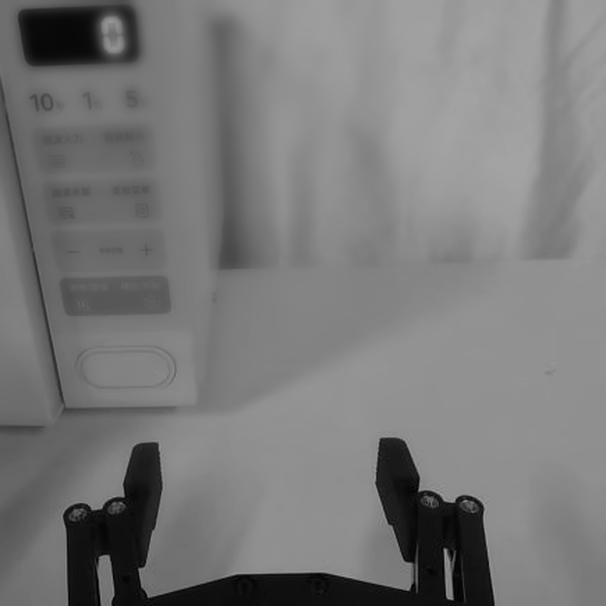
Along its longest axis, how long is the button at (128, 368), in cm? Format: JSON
{"result_cm": 5.4}

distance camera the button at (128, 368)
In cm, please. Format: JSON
{"result_cm": 31.4}

